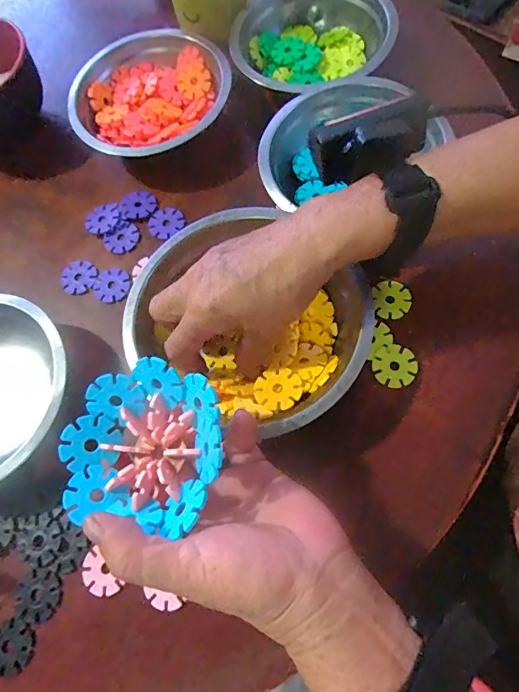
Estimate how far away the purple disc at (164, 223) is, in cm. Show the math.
Edges: (150, 234), (180, 211)
Actual size ≈ 3.4 cm
Apparent size = sqrt((180 - 150)^2 + (234 - 211)^2) = 38 px
Focal length ≈ 440 px
Depth = focal length * actual size / apparent size = 440 * 3.4 / 38 = 39.4 cm
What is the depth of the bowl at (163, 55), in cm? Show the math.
Edges: (69, 90), (231, 90)
Actual size ≈ 15.0 cm
Apparent size = 231 - 69 = 162 px
Depth = focal length * actual size / apparent size = 440 * 15.0 / 162 = 40.7 cm
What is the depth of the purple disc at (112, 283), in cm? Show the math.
Edges: (92, 286), (131, 286)
Actual size ≈ 3.3 cm
Apparent size = 131 - 92 = 39 px
Depth = focal length * actual size / apparent size = 440 * 3.3 / 39 = 37.2 cm
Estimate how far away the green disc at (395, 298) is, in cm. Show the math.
Edges: (373, 299), (412, 299)
Actual size ≈ 3.0 cm
Apparent size = 412 - 373 = 39 px
Depth = focal length * actual size / apparent size = 440 * 3.0 / 39 = 33.8 cm
